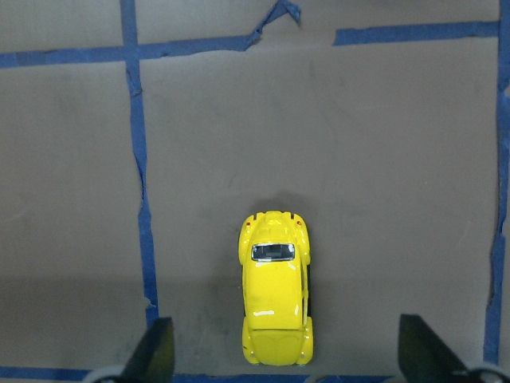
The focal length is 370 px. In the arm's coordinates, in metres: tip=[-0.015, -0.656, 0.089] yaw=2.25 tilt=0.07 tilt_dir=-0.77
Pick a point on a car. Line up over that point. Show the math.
Car: pixel (273, 237)
Spot straight below the gripper: (284, 279)
Offset right in the picture ≈ -0.007 m
Offset up in the picture ≈ 0.023 m
Picture right, in the arm's axes = (cos(yaw), sin(yaw)) = (cos(2.25), sin(2.25)) = (-0.628, 0.778)
Picture up, in the arm's axes = (-sin(yaw), cos(yaw)) = (-0.778, -0.628)
Move = offset right × picture right + offset up × picture up = -0.007 × (-0.628, 0.778) + 0.023 × (-0.778, -0.628) = (-0.013, -0.020) m
Target = tip + move = (-0.015, -0.656) + (-0.013, -0.020) = (-0.028, -0.676) m
Distance to move = √((-0.013)² + (-0.020)²) = 0.024 m
Lined up before the move (within 0.02 m)? 0.024 ≥ 0.02, so no
